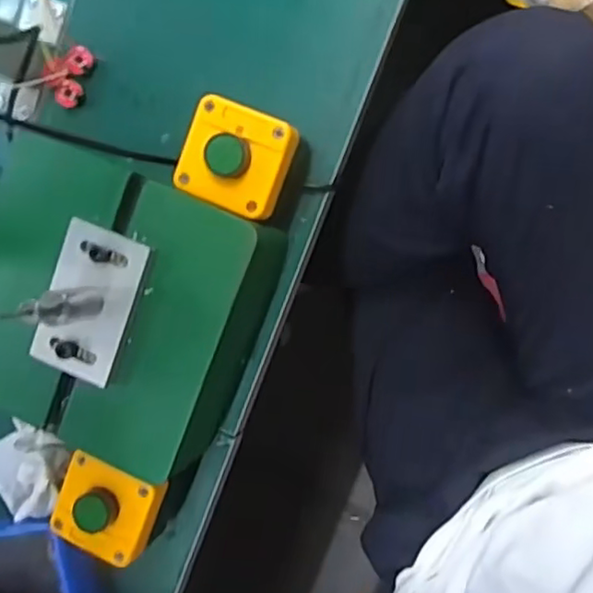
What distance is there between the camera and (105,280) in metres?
0.43

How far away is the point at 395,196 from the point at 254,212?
127 mm

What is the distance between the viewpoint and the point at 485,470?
1.735 feet

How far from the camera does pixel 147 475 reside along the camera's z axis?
452mm

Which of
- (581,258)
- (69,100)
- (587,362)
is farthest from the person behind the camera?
(69,100)

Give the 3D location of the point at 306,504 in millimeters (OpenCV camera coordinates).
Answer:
(27, 445, 1360)

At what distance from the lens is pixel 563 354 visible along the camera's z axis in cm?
46.8

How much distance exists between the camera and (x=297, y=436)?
1361 mm

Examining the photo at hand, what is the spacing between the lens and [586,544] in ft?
1.25

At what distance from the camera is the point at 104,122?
0.51 metres

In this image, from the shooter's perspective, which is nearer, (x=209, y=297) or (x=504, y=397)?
(x=209, y=297)

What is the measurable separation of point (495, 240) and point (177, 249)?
0.738 ft

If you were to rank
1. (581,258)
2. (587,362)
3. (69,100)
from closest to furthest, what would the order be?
1. (581,258)
2. (587,362)
3. (69,100)

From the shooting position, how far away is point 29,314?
0.38 meters

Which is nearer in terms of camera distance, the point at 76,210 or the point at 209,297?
the point at 209,297

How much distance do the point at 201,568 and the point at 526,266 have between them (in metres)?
1.18

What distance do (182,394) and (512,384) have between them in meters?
0.29

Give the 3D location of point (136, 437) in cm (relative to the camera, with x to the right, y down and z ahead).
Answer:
(-10.9, 9.7, 45.1)

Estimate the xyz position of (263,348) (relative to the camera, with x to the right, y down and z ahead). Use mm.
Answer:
(-24, 39, 483)

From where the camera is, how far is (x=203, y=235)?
41.4cm

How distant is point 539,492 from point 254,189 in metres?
0.31

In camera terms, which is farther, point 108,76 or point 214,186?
point 108,76

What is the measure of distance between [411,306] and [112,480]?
310mm
